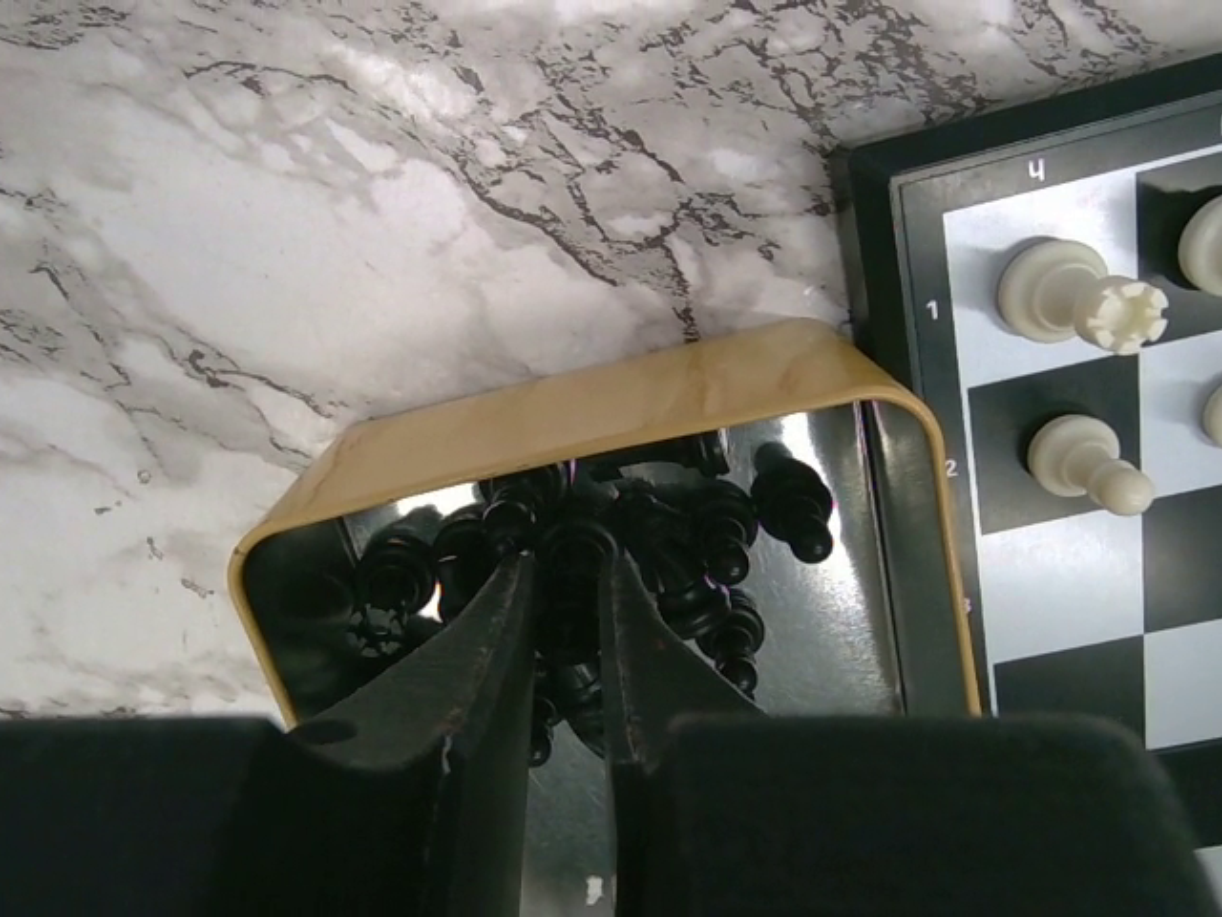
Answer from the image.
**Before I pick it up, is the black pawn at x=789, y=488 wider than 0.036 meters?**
No

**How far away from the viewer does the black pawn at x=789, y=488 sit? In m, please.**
From the lens, the black pawn at x=789, y=488 is about 0.17 meters away.

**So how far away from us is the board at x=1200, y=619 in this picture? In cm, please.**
The board at x=1200, y=619 sits 17 centimeters from the camera.

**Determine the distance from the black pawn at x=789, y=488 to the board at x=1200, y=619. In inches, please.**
As the crow flies, the black pawn at x=789, y=488 to the board at x=1200, y=619 is 4 inches.

